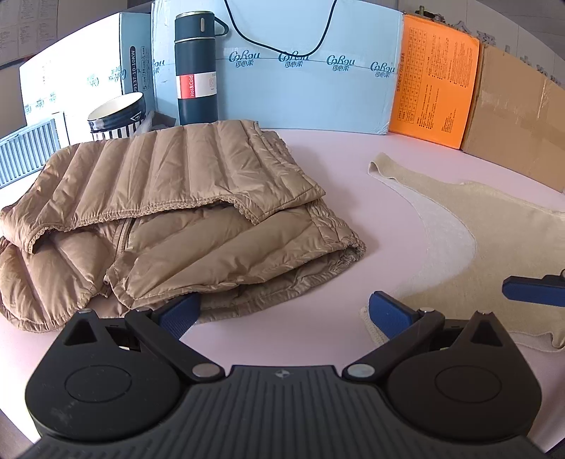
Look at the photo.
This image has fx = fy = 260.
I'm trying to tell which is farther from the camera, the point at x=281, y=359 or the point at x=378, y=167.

point at x=378, y=167

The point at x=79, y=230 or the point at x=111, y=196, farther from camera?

point at x=111, y=196

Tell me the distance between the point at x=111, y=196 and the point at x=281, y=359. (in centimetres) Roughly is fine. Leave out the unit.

21

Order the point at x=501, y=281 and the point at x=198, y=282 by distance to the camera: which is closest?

point at x=198, y=282

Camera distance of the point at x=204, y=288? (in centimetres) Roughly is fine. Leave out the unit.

15

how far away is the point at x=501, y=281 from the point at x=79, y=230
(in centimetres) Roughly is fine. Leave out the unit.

40

